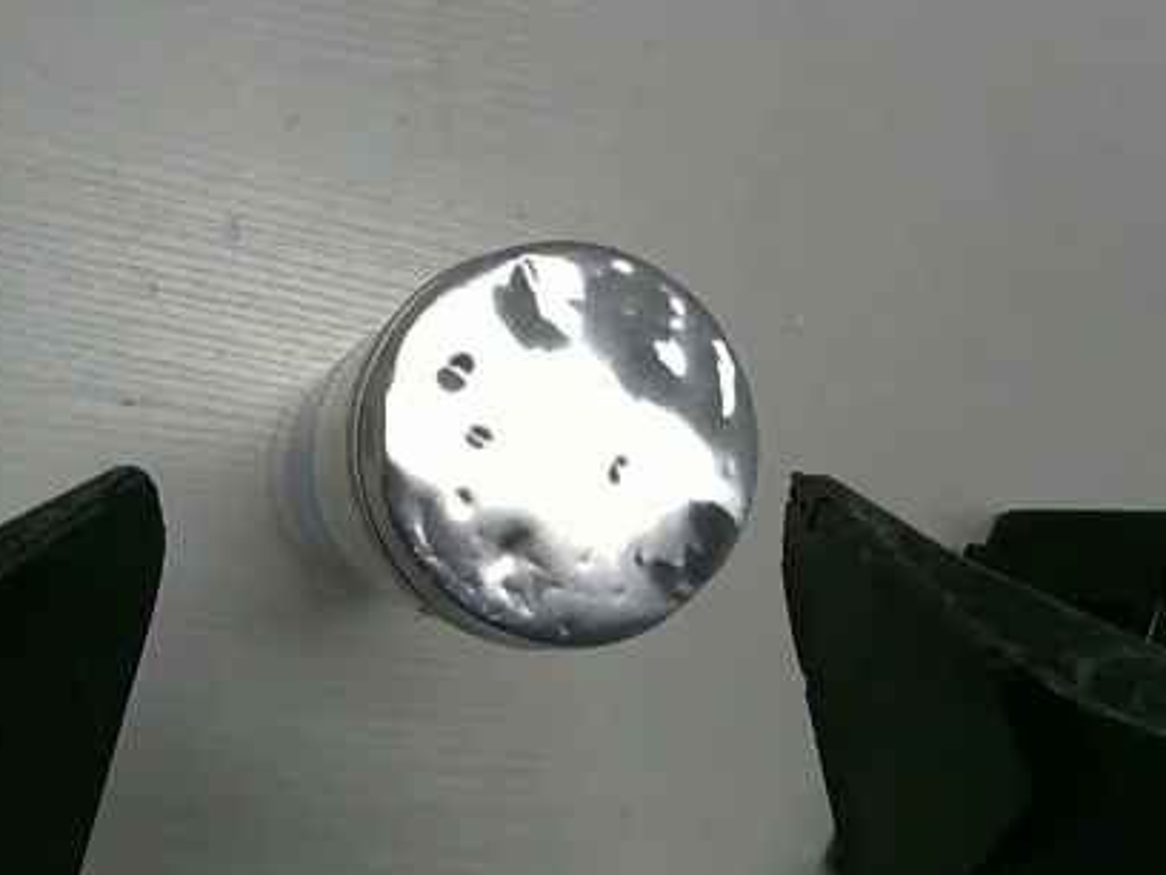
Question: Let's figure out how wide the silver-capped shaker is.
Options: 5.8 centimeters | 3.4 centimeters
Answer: 5.8 centimeters

